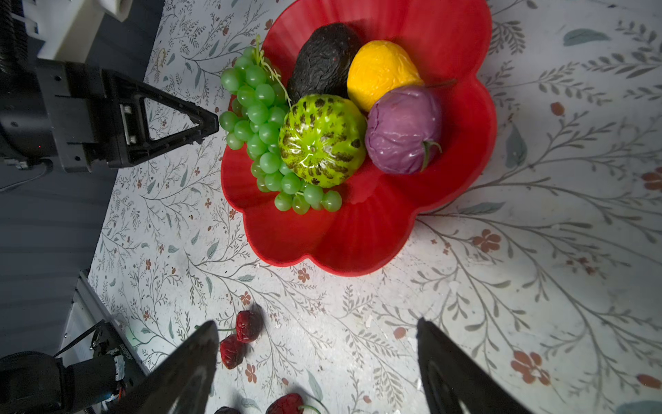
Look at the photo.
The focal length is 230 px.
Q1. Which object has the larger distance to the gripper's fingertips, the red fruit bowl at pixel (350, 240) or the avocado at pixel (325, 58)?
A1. avocado

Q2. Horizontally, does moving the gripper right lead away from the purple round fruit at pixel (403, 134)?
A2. nope

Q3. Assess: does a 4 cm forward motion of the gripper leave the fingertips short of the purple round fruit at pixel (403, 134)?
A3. yep

